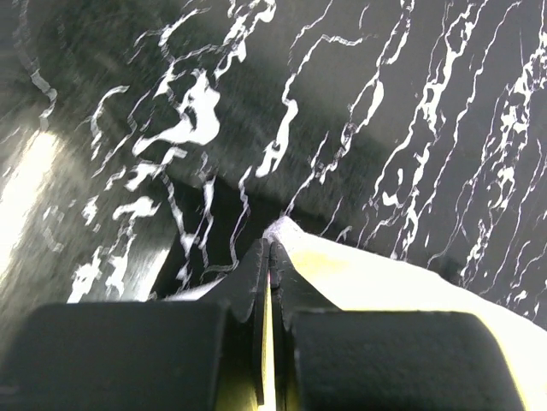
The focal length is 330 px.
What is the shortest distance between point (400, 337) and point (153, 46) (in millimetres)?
191

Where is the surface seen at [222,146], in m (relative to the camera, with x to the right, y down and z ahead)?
(-0.031, -0.037, 0.202)

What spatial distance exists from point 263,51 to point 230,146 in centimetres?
6.1

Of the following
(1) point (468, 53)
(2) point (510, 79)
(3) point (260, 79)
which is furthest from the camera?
(2) point (510, 79)

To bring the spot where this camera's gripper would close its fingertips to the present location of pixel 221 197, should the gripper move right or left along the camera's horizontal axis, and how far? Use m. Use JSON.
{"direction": "left", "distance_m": 0.031}

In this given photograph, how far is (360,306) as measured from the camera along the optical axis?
0.270 meters

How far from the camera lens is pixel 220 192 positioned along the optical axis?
0.677 feet

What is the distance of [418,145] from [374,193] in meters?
0.056

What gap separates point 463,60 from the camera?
271 mm

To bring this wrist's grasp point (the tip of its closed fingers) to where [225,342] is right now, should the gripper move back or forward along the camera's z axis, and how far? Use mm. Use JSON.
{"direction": "back", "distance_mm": 106}

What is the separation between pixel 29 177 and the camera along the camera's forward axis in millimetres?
164

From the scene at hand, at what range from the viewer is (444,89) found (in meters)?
0.269

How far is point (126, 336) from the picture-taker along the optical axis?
0.032 meters

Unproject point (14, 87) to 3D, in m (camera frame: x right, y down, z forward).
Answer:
(-0.123, -0.057, 0.155)

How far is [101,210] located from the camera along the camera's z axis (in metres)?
0.180

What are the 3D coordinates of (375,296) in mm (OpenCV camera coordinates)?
(84, 73, 276)

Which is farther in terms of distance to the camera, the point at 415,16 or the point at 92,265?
the point at 415,16

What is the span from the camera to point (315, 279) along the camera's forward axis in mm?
249

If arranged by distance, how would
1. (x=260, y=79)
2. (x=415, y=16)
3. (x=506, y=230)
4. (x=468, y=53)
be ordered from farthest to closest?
(x=506, y=230) → (x=468, y=53) → (x=415, y=16) → (x=260, y=79)

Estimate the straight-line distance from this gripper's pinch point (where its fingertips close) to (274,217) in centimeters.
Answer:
7.8

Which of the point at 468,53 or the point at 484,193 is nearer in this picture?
the point at 468,53

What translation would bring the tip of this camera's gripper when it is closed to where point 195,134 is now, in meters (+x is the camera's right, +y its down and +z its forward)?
(-0.044, -0.062, 0.045)

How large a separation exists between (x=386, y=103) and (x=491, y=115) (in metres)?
0.124

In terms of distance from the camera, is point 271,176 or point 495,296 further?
point 495,296

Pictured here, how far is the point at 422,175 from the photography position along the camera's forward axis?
0.904 feet

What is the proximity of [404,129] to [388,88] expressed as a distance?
0.035 meters

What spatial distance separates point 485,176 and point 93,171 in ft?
1.061
